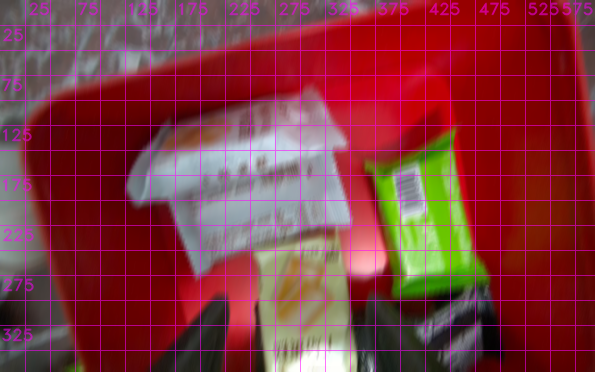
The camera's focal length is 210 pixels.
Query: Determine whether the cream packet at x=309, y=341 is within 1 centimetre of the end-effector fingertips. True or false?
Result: false
